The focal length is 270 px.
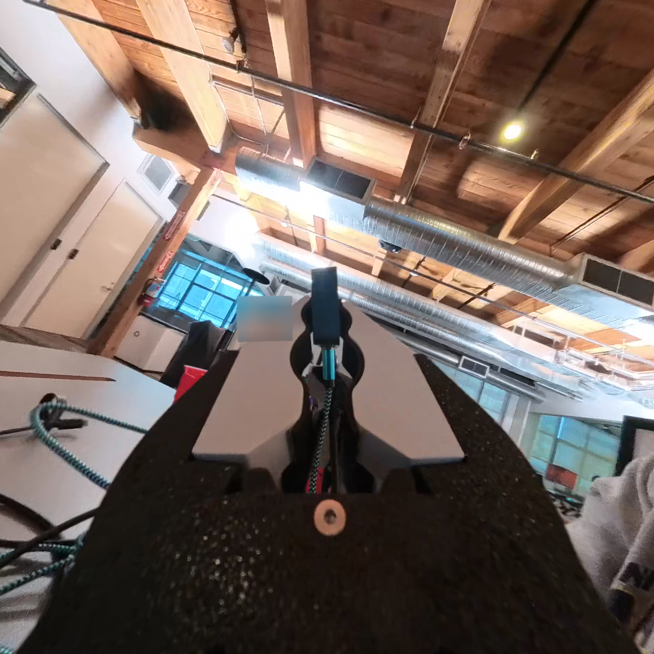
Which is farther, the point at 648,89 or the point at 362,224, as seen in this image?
the point at 362,224

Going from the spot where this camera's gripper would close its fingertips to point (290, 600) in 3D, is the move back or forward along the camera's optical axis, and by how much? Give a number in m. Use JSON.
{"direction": "back", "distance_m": 0.112}

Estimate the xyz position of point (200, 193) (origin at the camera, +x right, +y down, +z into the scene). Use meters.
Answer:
(-1.652, -1.740, 3.581)

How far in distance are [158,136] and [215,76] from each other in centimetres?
131.9

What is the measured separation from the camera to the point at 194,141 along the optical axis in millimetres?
3720

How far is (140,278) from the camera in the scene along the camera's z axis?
3.320 meters

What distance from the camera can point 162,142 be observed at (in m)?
3.738

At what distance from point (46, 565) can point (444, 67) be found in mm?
2643

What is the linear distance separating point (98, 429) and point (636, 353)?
619.9 centimetres

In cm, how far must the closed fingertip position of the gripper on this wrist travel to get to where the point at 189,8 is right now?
390.5

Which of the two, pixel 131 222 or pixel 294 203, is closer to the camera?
pixel 294 203

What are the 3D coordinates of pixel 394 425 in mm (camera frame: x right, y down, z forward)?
(17, 25, 71)

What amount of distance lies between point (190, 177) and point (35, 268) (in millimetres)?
2650

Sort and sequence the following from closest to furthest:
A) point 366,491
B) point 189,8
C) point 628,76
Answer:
point 366,491, point 628,76, point 189,8

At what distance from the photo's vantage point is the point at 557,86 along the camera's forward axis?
1.945 m

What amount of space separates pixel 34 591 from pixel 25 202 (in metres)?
4.609

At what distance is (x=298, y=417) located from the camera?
72 millimetres

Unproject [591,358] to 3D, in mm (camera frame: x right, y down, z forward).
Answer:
(4344, 517, 4506)

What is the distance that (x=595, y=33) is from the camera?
64.92 inches

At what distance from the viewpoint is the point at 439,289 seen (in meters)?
4.927

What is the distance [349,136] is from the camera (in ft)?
9.867

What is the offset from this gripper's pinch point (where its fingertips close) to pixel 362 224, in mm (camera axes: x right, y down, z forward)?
(380, -1075, 2779)

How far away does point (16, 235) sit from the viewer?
311.1 cm

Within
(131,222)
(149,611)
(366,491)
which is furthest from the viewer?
(131,222)

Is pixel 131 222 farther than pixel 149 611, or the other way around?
pixel 131 222

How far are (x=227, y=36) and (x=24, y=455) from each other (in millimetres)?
3461

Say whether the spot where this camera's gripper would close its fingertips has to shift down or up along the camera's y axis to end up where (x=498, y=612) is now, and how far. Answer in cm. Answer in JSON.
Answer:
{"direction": "down", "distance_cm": 5.6}
